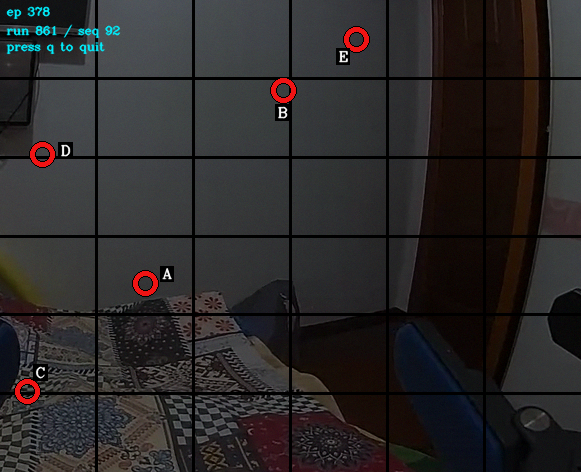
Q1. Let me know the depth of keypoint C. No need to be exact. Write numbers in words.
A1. fifty-eight centimetres

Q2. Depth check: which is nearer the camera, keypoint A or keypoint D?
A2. keypoint D

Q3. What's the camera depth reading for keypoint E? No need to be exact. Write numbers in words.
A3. one hundred ninety-six centimetres

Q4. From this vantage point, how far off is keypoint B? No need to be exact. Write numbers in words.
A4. one hundred eighty centimetres

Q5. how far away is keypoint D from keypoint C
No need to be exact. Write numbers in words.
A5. one hundred two centimetres

